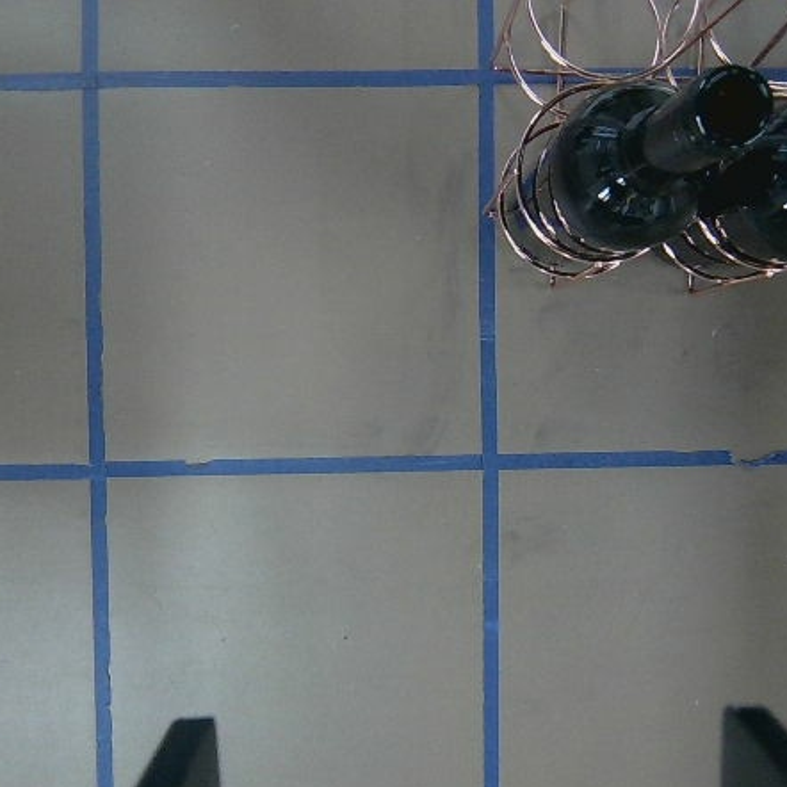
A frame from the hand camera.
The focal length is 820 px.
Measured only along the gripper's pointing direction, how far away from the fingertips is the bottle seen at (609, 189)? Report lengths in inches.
Approximately 7.6 inches.
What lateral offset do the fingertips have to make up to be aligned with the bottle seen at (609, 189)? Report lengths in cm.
Roughly 7.3 centimetres right for the bottle seen at (609, 189).
